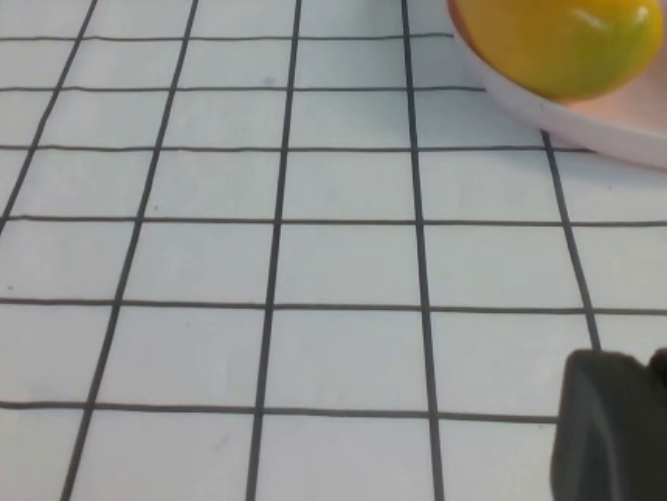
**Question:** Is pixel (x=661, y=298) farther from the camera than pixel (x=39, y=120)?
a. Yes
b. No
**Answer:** b

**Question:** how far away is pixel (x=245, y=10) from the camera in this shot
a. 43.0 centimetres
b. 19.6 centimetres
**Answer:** a

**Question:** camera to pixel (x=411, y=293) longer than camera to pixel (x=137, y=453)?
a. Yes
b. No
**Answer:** a

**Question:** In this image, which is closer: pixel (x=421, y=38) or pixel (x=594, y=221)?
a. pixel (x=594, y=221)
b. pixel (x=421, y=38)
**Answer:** a

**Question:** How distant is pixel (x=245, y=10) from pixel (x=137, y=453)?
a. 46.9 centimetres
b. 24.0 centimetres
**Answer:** b

